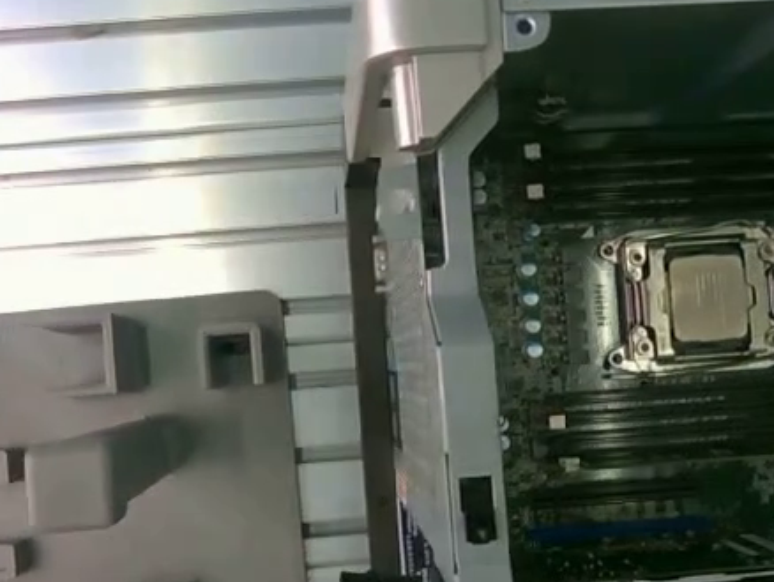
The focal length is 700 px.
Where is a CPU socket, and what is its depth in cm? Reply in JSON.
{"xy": [698, 287], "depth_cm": 35.5}
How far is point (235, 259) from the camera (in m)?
0.374
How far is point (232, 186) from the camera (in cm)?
37.5
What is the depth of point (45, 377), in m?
0.361
